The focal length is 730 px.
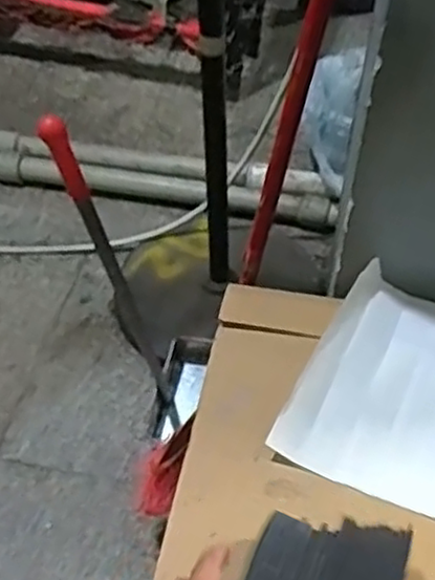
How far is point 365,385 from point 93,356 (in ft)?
2.74

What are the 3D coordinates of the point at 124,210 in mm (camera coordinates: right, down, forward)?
(-203, -170, 1653)

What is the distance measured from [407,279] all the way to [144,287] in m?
0.79

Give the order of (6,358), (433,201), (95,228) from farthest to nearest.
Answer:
(6,358)
(95,228)
(433,201)

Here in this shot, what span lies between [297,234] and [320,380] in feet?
3.44

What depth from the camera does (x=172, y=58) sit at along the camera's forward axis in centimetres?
214.2

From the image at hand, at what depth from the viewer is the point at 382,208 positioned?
64.3 cm

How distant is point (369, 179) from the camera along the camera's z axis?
631mm

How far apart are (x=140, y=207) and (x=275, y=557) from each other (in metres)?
1.28

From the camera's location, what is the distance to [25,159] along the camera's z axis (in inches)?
67.80

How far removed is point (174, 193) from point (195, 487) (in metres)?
1.13

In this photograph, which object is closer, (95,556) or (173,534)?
(173,534)

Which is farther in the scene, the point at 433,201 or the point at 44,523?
the point at 44,523

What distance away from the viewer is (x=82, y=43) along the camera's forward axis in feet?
6.82

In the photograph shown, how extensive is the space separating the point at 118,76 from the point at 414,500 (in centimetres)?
170.7

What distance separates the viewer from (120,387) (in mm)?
1326

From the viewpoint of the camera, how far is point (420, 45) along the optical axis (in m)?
0.54

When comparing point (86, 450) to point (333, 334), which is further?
point (86, 450)

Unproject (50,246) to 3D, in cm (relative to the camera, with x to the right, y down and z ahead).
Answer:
(-35.4, -8.8, 160.4)

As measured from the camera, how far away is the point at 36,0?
1.94 metres

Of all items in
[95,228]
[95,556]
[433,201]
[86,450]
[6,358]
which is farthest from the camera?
[6,358]

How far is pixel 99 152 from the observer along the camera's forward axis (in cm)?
173.6

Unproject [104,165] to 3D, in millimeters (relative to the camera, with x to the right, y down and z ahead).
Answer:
(-244, -266, 1653)
